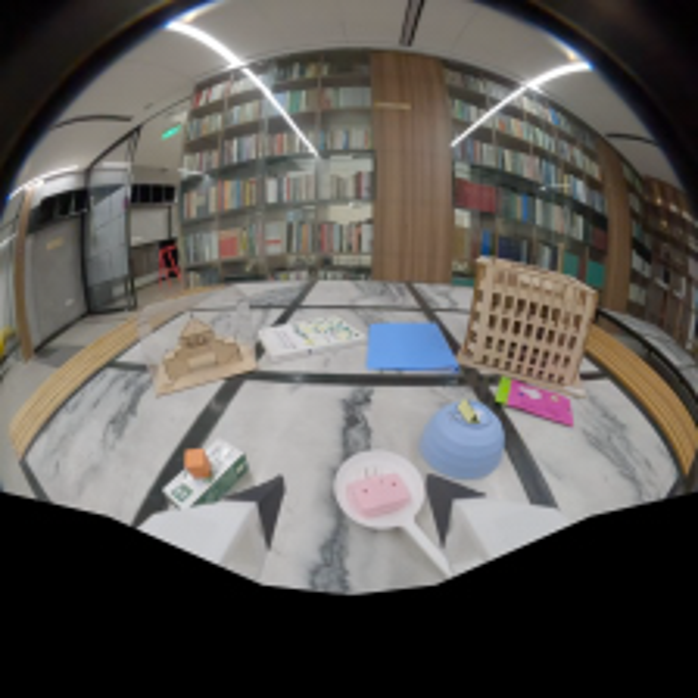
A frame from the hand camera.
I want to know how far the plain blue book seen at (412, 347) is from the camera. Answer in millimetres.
~764 millimetres

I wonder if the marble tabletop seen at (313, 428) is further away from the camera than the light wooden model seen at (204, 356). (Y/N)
N

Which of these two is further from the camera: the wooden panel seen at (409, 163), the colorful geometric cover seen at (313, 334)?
The wooden panel

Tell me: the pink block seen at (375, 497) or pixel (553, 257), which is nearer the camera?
The pink block seen at (375, 497)

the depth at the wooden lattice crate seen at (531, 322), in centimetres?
~55.3 centimetres

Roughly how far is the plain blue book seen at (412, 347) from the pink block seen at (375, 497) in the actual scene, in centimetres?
~52.9 centimetres

